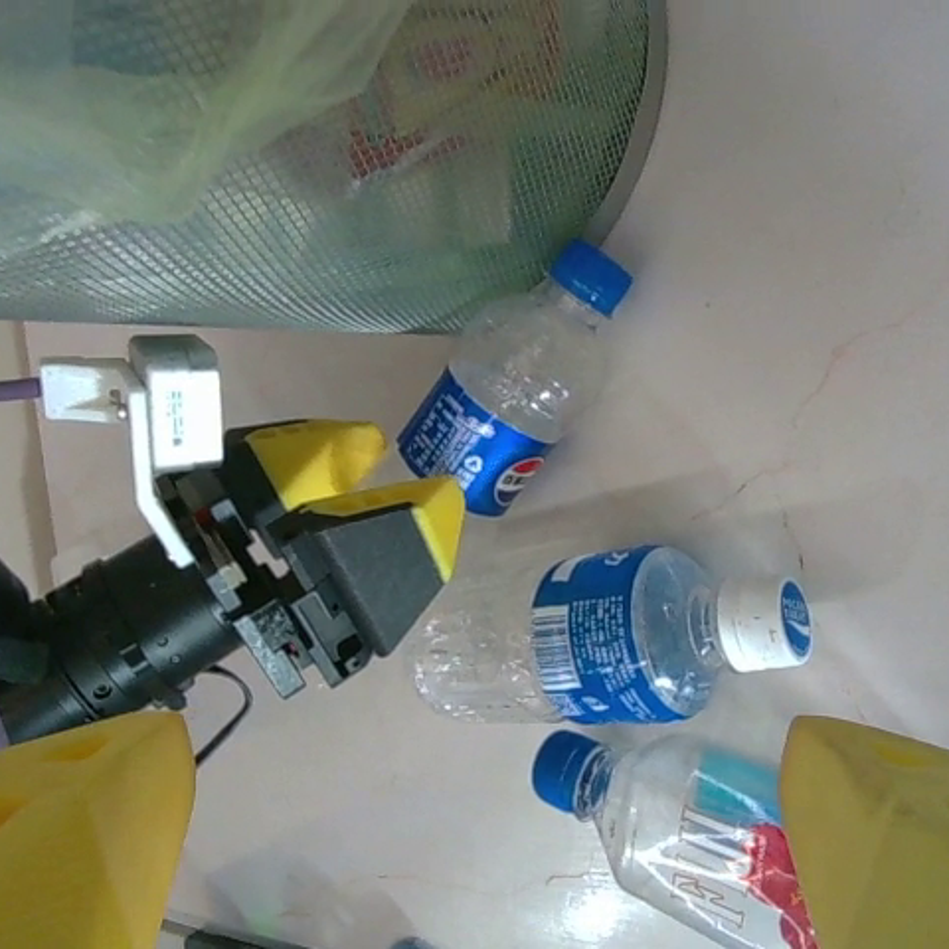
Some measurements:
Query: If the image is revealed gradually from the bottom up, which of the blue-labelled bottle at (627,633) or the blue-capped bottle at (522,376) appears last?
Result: the blue-capped bottle
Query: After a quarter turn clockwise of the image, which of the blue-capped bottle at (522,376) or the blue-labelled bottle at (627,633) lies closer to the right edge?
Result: the blue-capped bottle
